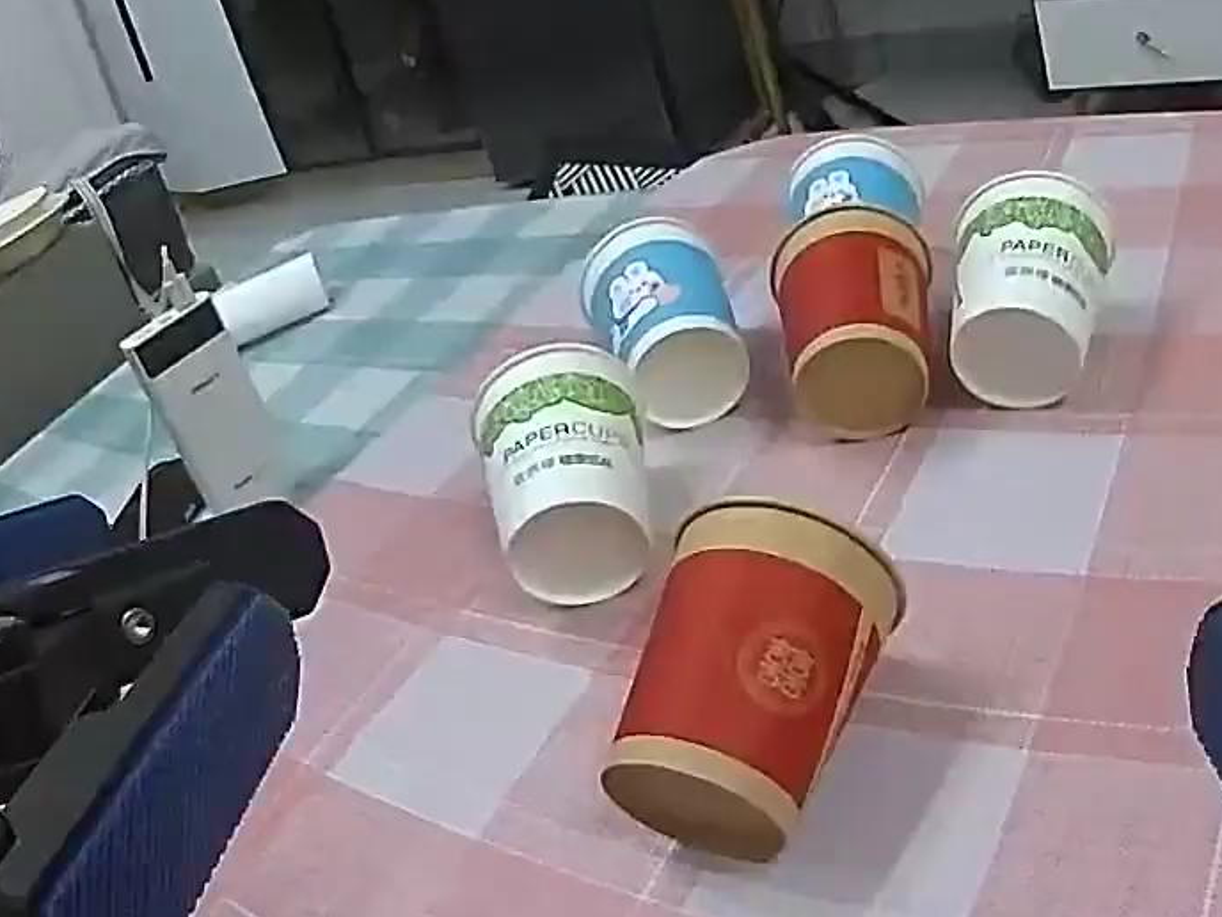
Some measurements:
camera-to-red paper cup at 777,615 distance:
25 centimetres
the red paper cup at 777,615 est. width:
5 centimetres
